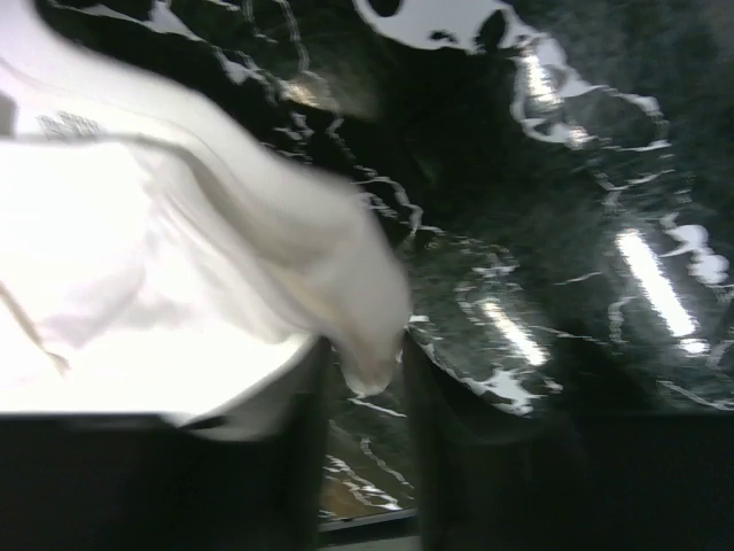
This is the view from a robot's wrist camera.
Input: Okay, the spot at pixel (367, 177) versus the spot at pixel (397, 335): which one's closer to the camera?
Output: the spot at pixel (367, 177)
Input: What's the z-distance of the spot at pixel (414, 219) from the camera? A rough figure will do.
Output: approx. 146 mm
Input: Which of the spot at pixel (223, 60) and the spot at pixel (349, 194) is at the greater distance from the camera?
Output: the spot at pixel (349, 194)
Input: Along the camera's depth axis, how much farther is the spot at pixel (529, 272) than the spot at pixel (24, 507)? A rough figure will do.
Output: approx. 124 mm
